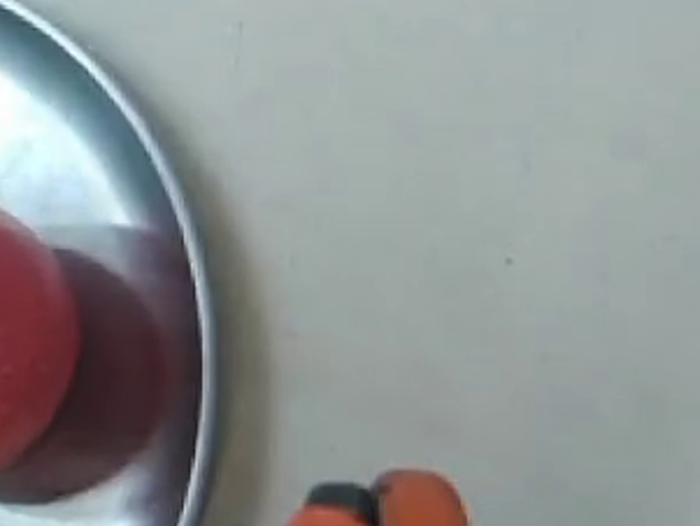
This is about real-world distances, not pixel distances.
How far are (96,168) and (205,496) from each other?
3.82 inches

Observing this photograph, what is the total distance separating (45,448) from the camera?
31.7cm

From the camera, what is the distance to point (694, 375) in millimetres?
287

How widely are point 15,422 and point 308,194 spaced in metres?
0.10

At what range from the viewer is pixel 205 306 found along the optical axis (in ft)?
0.99

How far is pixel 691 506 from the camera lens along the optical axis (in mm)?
281

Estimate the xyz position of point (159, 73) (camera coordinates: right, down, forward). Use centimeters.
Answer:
(-5.5, -5.5, 33.4)

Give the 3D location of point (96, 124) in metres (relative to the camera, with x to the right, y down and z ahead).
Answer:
(-0.071, -0.039, 0.324)

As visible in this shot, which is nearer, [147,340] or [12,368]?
[12,368]

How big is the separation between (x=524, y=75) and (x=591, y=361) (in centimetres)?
8.0

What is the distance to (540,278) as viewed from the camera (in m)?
0.30

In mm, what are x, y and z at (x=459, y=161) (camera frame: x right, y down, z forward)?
(30, -28, 310)

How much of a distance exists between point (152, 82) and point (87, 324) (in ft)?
0.24

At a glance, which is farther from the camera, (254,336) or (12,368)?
(254,336)

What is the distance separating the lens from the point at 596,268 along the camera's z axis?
0.975 feet

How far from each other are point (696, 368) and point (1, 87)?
211 mm

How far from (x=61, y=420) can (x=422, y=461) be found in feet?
0.33

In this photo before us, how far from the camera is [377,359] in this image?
0.30 meters

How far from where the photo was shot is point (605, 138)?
303mm

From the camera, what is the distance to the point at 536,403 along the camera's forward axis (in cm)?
29.4

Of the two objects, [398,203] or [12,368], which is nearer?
[12,368]
